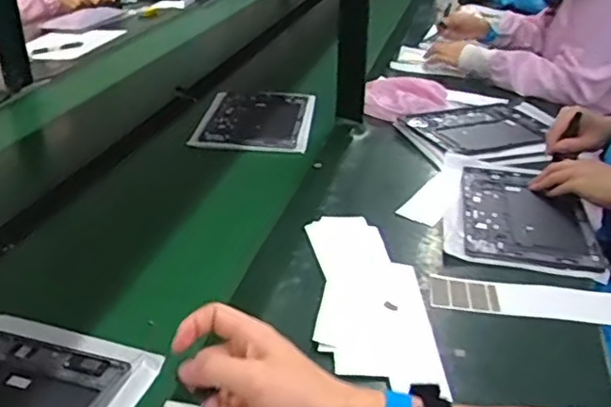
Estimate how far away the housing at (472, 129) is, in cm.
116.9
